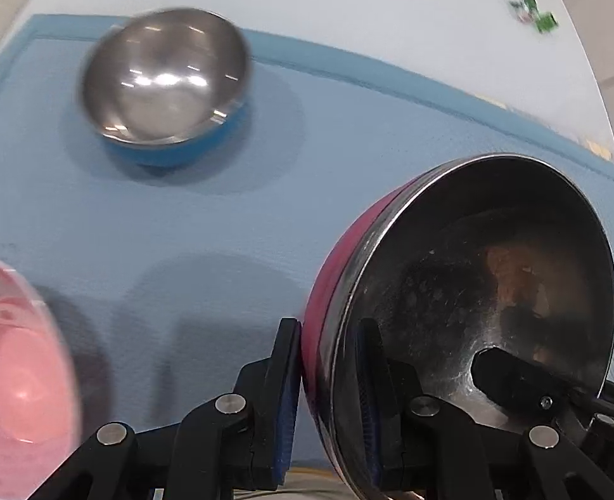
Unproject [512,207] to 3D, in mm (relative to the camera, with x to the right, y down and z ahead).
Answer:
(78, -15, 132)

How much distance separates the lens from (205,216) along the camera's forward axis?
23.9 centimetres

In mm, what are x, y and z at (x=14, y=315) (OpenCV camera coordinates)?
(-183, 43, 191)

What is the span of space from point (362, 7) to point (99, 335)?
1.152 feet

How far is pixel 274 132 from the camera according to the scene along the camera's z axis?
0.263 m

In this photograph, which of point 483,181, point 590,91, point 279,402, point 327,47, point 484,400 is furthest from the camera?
point 590,91

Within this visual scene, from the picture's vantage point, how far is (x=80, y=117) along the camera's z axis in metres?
0.237

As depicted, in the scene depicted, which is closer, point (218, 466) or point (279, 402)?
point (218, 466)

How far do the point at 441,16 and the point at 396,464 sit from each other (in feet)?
1.365

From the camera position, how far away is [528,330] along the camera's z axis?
0.483ft

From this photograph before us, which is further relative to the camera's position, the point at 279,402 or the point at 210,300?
the point at 210,300

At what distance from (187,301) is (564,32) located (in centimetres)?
58.9

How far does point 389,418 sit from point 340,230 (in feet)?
0.603

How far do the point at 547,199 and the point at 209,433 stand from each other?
0.437 feet

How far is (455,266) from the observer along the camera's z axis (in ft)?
0.478

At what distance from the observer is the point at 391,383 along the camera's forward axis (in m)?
0.090

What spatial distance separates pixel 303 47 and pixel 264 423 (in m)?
0.289

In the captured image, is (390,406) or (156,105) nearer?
(390,406)

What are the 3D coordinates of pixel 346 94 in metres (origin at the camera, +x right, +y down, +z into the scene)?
(0.030, -0.120, 0.283)

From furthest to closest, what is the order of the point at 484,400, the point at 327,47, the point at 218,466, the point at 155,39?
the point at 327,47, the point at 155,39, the point at 484,400, the point at 218,466

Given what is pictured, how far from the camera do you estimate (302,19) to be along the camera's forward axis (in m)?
0.298

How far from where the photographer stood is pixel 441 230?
0.457 feet

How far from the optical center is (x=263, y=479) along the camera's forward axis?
2.63 inches
